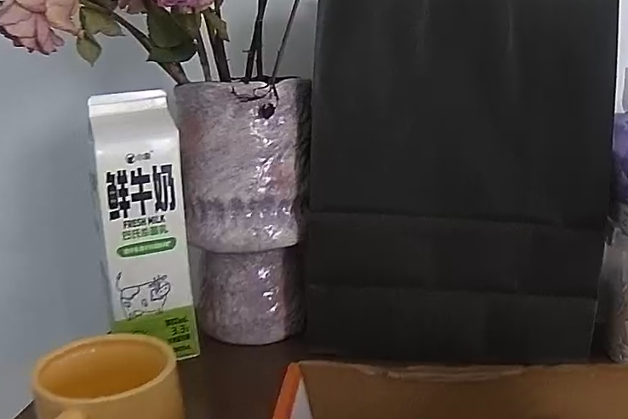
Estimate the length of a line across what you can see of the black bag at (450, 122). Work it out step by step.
True span ≈ 24.7 cm
Endpoints: (313, 115), (610, 132)
Apparent span = √((610 - 313)² + (132 - 115)²) = 297 px
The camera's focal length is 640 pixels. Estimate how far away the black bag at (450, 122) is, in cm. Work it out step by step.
Depth = focal length · true span / apparent span = 640 · 24.7 / 297 = 53.2 cm
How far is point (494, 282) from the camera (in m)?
0.54
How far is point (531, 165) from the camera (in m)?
0.51
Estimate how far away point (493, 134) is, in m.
0.51
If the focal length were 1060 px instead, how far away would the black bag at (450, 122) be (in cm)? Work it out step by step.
Depth = focal length · true span / apparent span = 1060 · 24.7 / 297 = 88.2 cm
